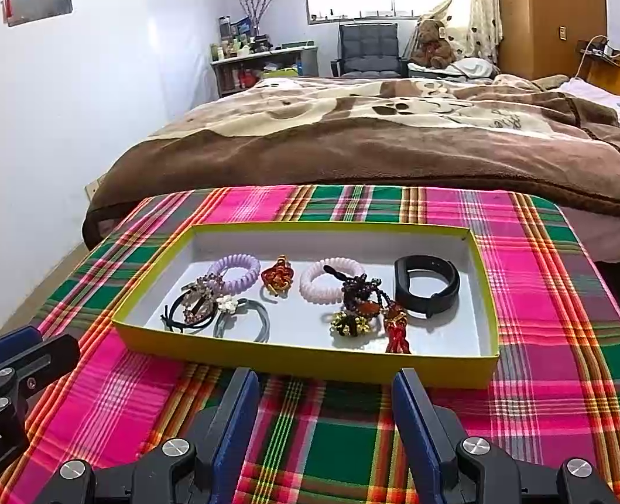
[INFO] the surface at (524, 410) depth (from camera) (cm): 18
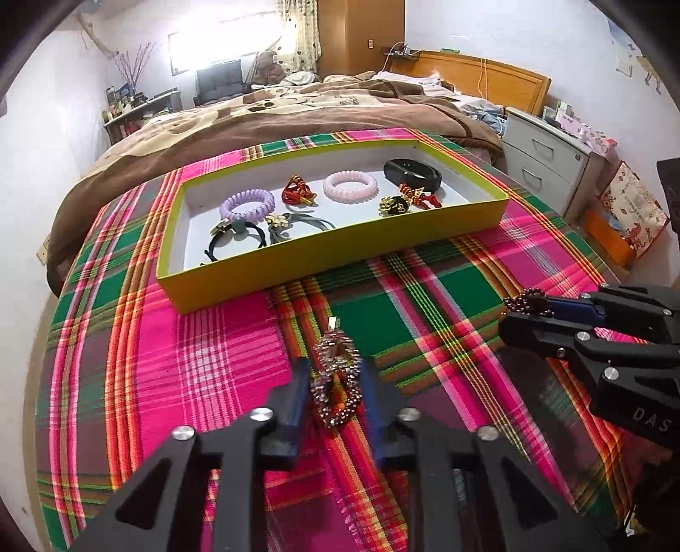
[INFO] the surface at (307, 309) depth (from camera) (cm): 15
